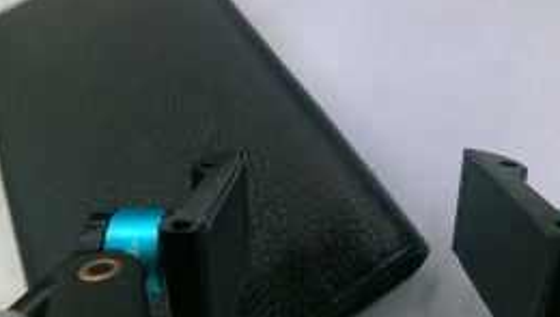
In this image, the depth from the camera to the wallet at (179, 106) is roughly 14.5 centimetres.
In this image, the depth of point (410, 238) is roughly 11.0 centimetres.
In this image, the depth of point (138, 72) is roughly 16.5 centimetres.
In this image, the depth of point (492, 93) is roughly 13.5 centimetres.
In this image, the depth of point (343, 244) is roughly 11.4 centimetres.
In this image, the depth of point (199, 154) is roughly 12.9 centimetres.
